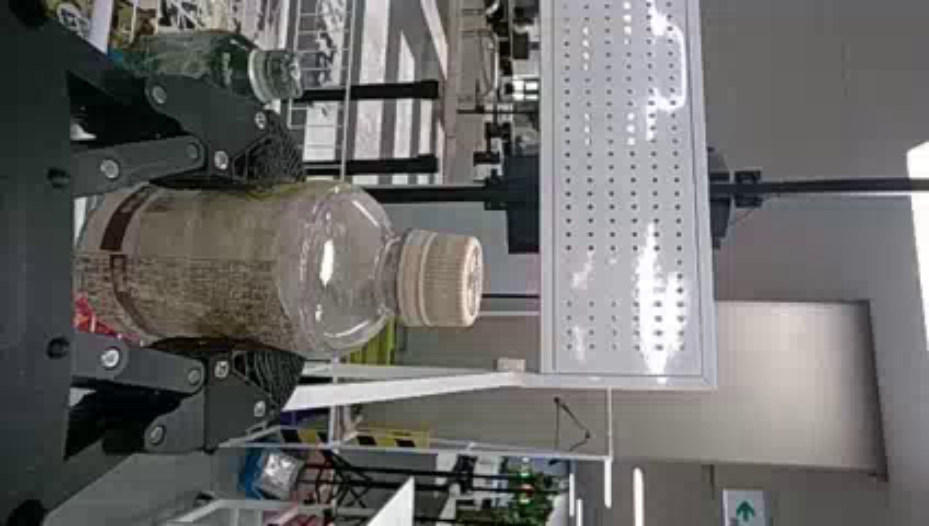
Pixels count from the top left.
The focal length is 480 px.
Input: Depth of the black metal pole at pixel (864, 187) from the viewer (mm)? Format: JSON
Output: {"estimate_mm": 1366}
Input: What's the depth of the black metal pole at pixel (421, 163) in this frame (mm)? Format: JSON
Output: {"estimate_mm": 1847}
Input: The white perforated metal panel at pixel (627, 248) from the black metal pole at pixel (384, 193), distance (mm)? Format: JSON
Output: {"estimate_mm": 1135}
